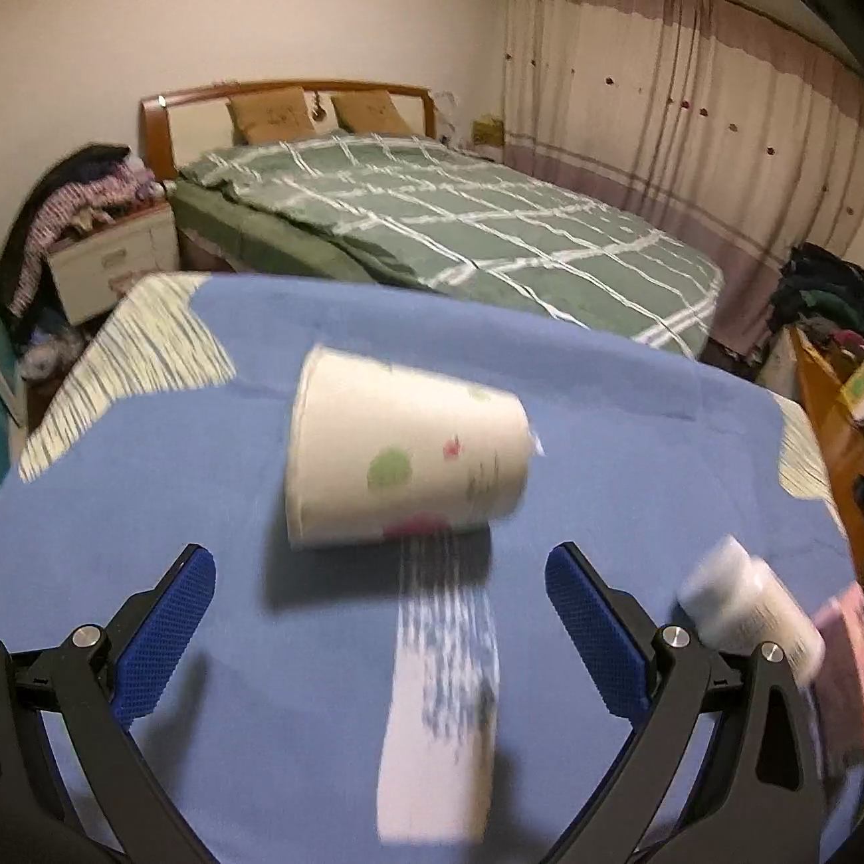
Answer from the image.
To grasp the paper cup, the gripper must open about 8.3 centimeters.
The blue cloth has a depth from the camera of 10.8 centimeters.
